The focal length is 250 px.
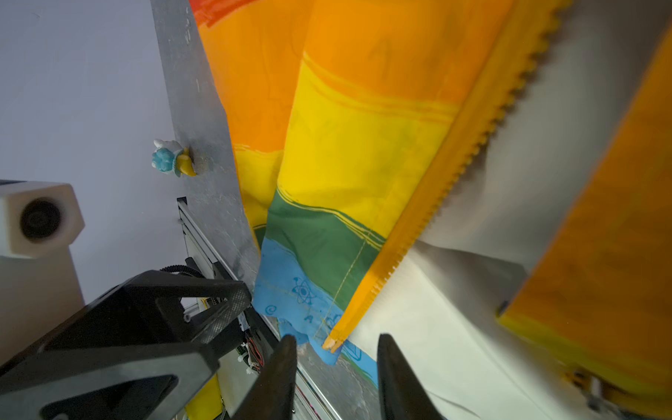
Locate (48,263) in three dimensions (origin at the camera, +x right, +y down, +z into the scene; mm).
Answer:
(-157, 27, 137)

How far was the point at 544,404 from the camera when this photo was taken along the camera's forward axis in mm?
92

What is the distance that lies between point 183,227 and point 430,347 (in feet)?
1.92

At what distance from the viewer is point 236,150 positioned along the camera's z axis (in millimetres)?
150

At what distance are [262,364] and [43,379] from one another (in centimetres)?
26.6

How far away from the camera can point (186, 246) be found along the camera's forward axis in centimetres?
58.7

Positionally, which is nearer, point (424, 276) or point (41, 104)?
point (424, 276)

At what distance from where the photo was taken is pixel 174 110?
39.9 cm

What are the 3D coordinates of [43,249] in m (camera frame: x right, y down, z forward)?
(-0.149, 0.019, 0.128)

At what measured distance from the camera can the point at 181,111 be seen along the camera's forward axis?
37.1 cm

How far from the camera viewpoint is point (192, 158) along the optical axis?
382 mm

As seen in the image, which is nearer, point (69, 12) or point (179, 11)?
point (179, 11)

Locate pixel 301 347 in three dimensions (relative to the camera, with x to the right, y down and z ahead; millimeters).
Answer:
(-35, 130, 253)

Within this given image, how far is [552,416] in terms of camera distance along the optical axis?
91 millimetres

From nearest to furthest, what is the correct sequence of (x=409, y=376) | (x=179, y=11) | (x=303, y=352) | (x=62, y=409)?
(x=409, y=376)
(x=62, y=409)
(x=303, y=352)
(x=179, y=11)

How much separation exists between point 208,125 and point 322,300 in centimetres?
25.6

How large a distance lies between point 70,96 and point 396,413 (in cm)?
56.0

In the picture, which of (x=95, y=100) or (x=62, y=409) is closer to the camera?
(x=62, y=409)

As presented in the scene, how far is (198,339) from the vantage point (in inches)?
6.79

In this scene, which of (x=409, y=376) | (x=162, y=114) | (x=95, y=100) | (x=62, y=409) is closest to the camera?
(x=409, y=376)

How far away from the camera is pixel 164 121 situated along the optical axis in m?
0.46

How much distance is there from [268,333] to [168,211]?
15.19 inches

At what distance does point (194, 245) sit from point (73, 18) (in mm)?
372
